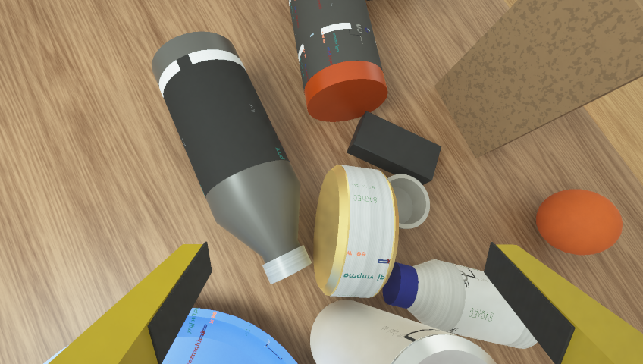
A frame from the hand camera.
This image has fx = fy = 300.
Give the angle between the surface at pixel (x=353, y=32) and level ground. 5 deg
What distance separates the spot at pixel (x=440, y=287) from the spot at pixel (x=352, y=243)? 86 millimeters
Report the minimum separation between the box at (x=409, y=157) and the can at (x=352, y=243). 31 millimeters
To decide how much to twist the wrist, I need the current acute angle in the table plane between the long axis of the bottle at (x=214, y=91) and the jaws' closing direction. 63 deg
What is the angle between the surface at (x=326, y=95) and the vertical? 0 deg
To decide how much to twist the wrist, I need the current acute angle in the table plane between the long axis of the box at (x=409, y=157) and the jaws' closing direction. 22 deg
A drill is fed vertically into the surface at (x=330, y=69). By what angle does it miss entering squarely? 34 deg
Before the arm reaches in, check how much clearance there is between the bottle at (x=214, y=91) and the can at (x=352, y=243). 5 millimeters
